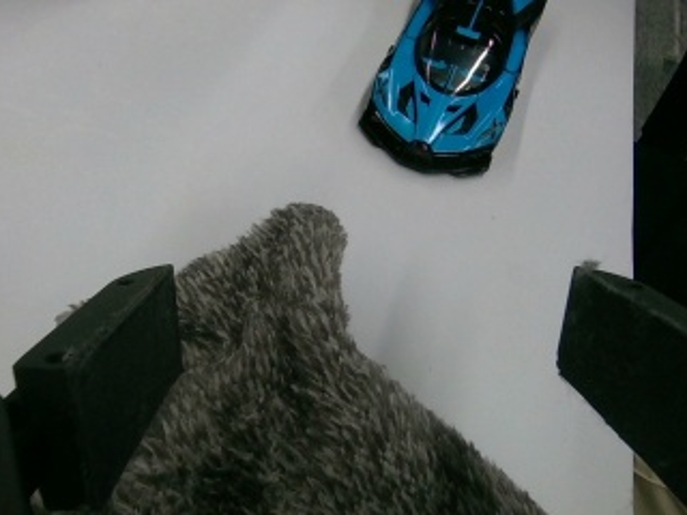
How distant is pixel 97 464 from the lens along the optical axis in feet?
0.205

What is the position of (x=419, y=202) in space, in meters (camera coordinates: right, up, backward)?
(0.035, 0.026, -0.220)

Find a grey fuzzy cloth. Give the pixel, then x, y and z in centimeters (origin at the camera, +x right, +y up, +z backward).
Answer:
(293,387), at (-1.2, -3.0, -10.8)

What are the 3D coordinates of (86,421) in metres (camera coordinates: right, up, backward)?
(-0.034, -0.022, -0.060)

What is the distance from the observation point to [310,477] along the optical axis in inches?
3.84

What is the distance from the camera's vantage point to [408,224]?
21.4cm

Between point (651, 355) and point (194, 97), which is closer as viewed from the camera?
point (651, 355)

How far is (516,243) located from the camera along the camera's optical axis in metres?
0.215

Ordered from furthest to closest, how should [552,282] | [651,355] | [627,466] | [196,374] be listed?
1. [552,282]
2. [627,466]
3. [196,374]
4. [651,355]

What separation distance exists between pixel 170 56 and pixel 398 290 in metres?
0.177

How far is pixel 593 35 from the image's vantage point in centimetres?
29.3

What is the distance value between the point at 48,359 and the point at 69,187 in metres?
0.173

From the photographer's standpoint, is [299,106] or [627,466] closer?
[627,466]

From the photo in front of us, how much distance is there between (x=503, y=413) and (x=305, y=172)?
0.439 ft

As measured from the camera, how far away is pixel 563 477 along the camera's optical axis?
6.69 inches

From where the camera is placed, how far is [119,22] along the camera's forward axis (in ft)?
0.844

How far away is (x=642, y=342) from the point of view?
7.8 centimetres

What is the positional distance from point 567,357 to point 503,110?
16.0 centimetres
